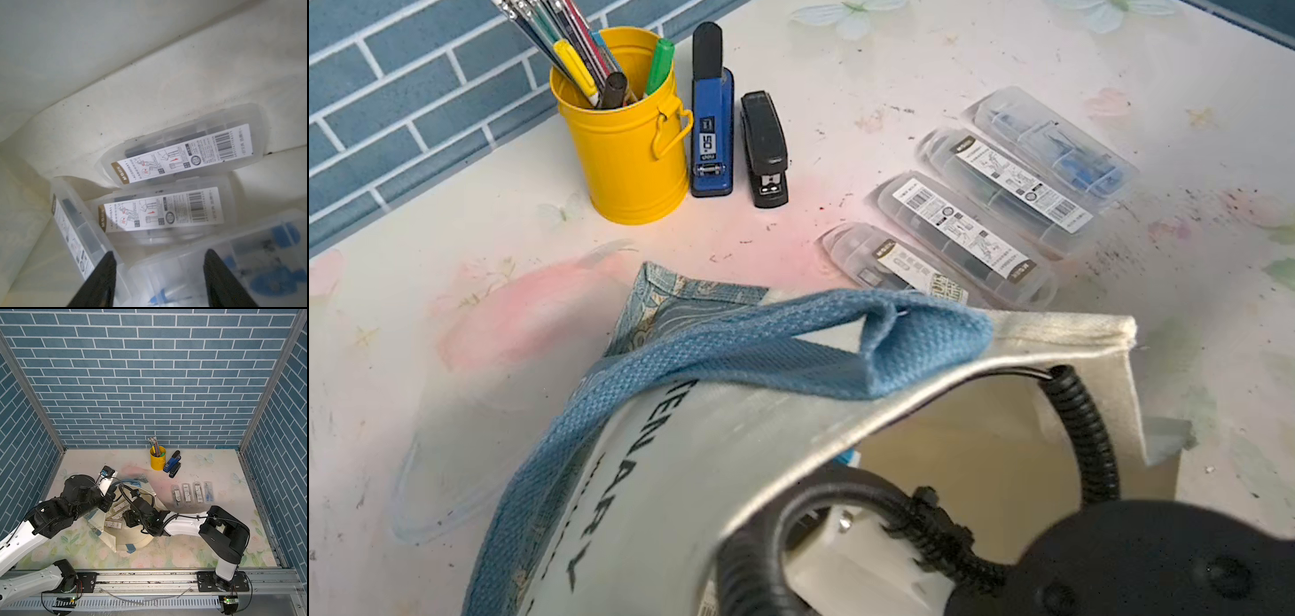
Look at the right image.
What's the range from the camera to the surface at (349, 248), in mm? 472mm
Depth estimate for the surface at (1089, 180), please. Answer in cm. 54cm
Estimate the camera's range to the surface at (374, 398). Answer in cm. 40cm
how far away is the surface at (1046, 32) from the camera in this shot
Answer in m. 0.65m
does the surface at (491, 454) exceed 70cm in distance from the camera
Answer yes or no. No
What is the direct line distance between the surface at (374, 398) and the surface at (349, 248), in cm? 16cm
